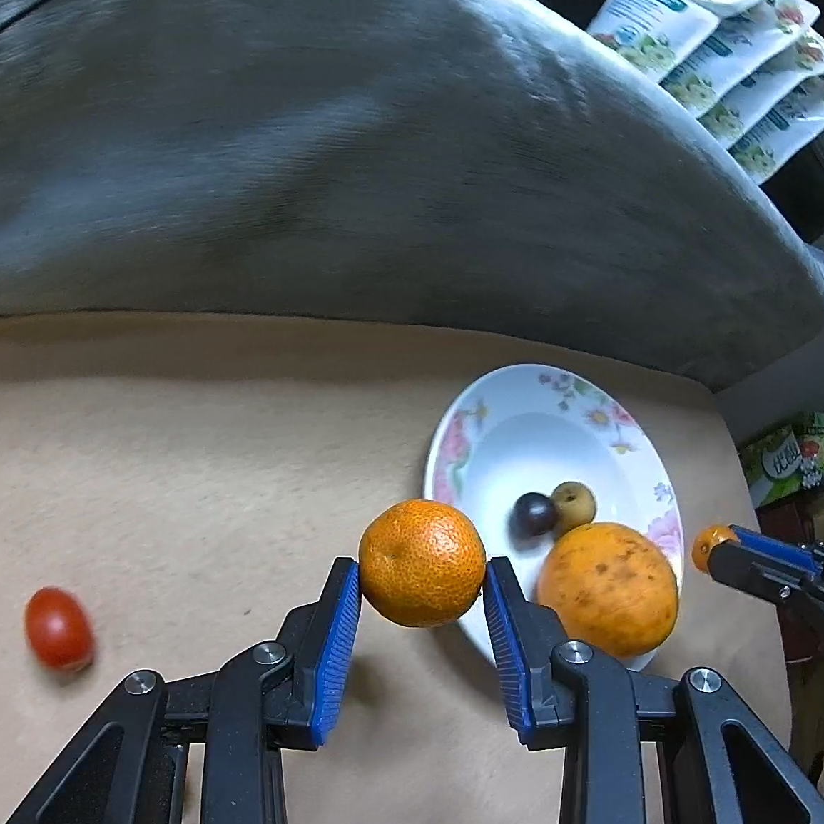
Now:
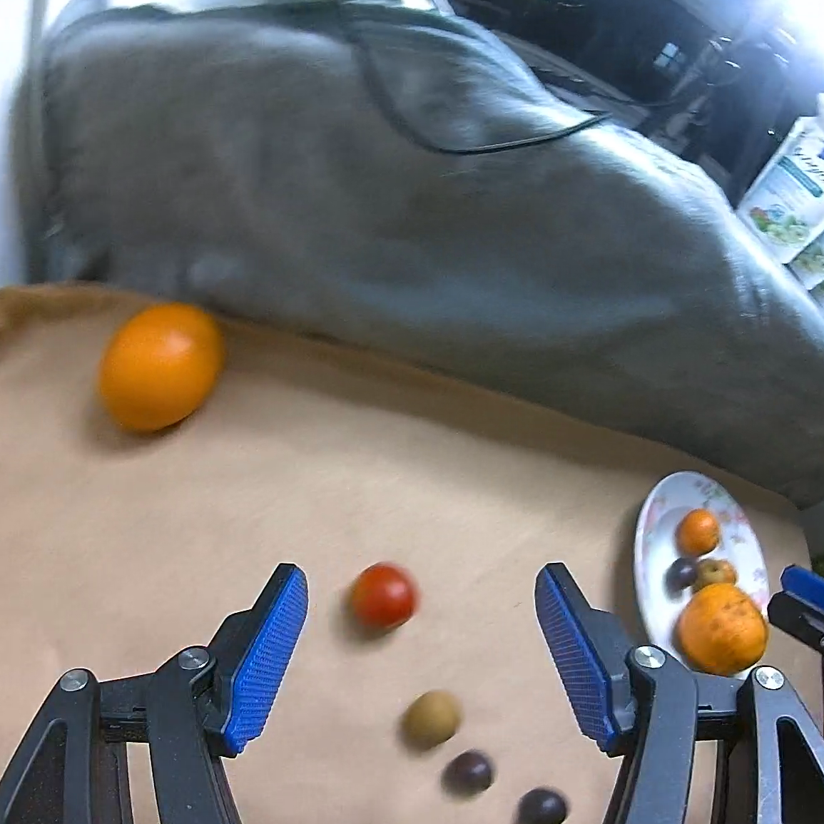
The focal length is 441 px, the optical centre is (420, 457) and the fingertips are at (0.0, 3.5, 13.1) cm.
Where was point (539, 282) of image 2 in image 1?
[156, 142]
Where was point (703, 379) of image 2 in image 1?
[502, 219]
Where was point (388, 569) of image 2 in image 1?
[48, 596]
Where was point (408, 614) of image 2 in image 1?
[90, 649]
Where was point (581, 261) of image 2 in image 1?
[205, 87]
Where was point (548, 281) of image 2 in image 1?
[169, 134]
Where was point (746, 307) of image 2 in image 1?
[538, 85]
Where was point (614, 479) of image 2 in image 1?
[399, 394]
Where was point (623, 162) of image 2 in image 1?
out of view
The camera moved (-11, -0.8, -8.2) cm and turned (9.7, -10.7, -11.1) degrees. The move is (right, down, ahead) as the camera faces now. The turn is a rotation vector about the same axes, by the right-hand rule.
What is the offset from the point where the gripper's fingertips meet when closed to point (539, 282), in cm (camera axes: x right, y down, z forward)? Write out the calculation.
Match in image 1: (156, 142)
Lens distortion: too large to triangulate
Depth by eye: about 21.0 cm
Right of the camera: about 6.2 cm
Down from the camera: about -9.0 cm
Offset = (right, down, depth) - fingertips = (6.2, -9.0, 21.0) - (0.0, 3.5, 13.1) = (6.2, -12.5, 7.9) cm
Would the fingertips close on that exact spot? no
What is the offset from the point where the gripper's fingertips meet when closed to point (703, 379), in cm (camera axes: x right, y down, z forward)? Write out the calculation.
Match in image 1: (502, 219)
Lens distortion: too large to triangulate
Depth by eye: about 25.3 cm
Right of the camera: about 19.3 cm
Down from the camera: about -5.3 cm
Offset = (right, down, depth) - fingertips = (19.3, -5.3, 25.3) - (0.0, 3.5, 13.1) = (19.3, -8.8, 12.2) cm
Would the fingertips close on that exact spot? no
